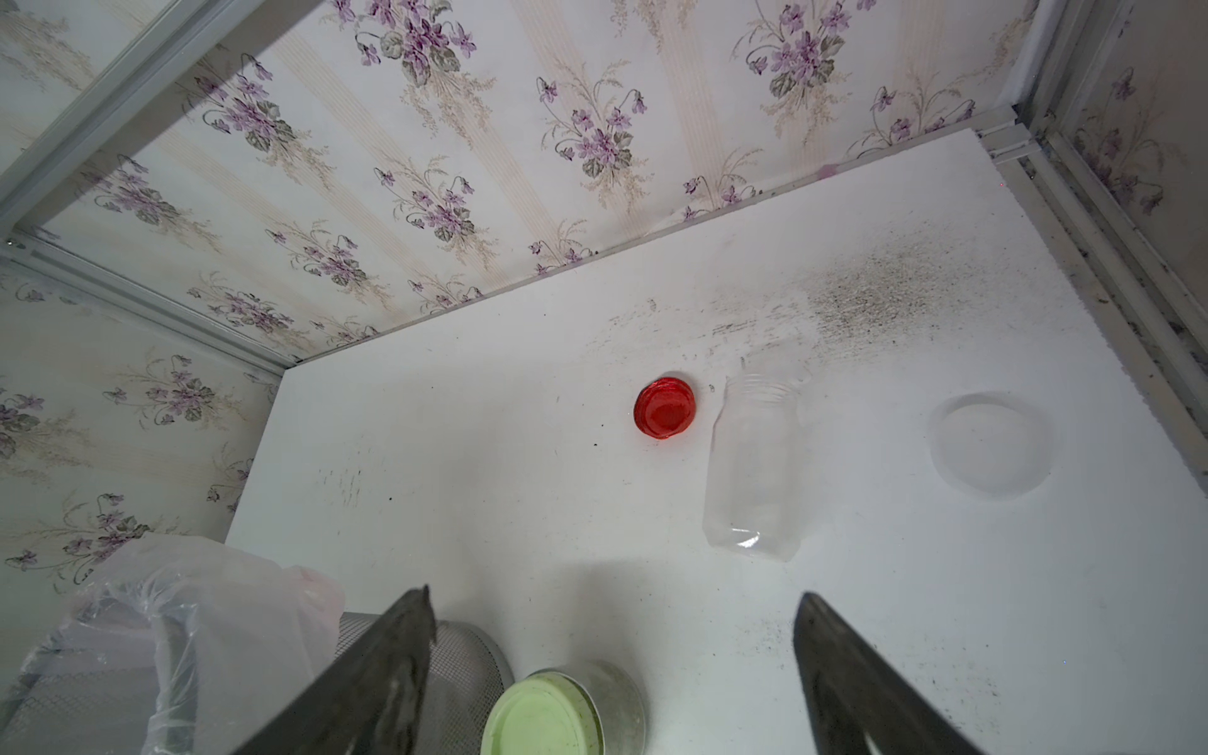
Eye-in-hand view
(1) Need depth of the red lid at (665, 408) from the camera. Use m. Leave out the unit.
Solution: 0.446
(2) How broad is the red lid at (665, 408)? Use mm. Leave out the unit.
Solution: 66
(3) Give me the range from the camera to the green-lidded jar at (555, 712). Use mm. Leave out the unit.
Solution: 277
